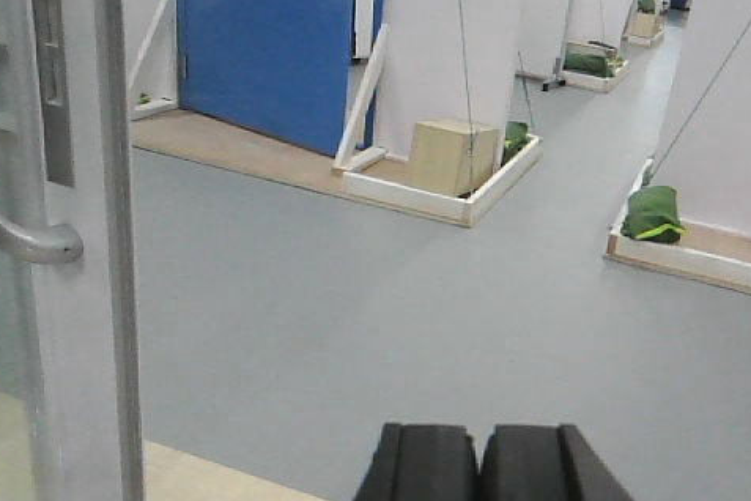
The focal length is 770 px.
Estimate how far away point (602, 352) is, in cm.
217.2
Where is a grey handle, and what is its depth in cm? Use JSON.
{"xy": [51, 244], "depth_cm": 60.3}
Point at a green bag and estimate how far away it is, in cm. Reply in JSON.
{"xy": [654, 219], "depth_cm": 277.1}
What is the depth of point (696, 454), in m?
1.801
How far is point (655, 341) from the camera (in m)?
2.275
